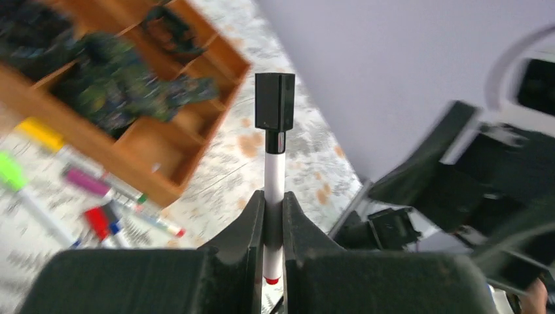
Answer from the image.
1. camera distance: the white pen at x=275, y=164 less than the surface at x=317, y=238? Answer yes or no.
No
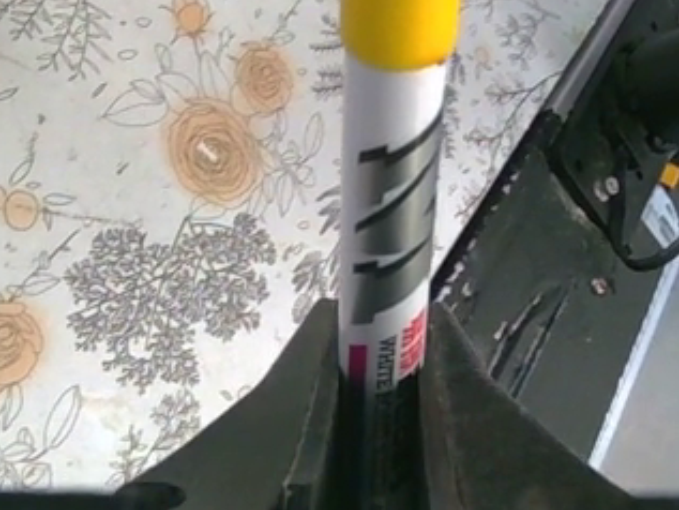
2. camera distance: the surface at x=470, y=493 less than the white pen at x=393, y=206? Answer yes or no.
Yes
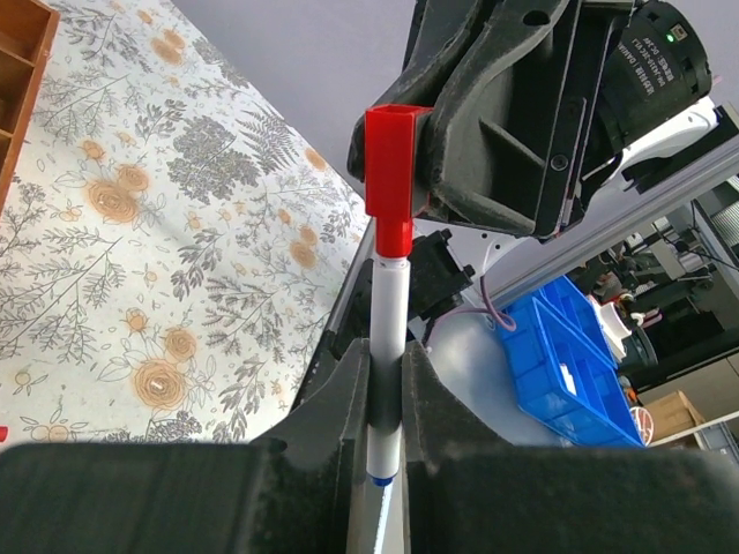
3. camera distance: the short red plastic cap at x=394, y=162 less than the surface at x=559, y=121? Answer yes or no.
Yes
